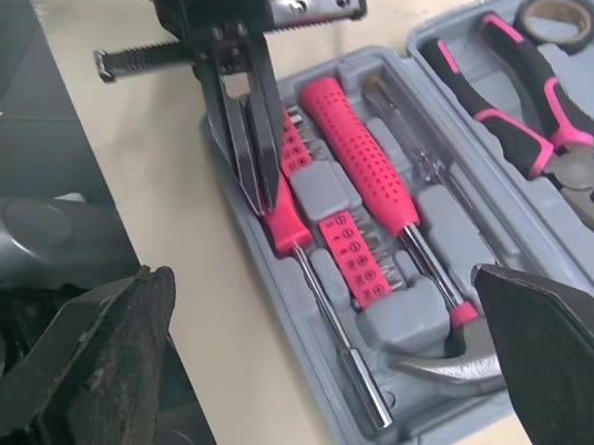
grip width for the dimpled pink handle at pixel (368, 167):
0.020 metres
estimated depth of the pink-handled screwdriver at pixel (292, 235):
0.207 metres
